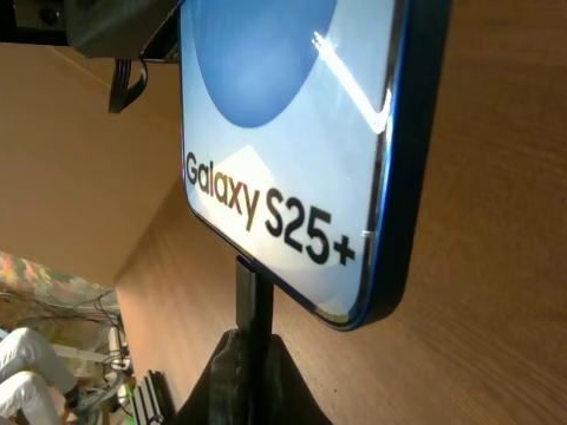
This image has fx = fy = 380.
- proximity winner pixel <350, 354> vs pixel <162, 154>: Pixel <350, 354>.
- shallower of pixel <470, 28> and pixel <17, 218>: Pixel <470, 28>.
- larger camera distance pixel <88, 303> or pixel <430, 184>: Pixel <88, 303>.
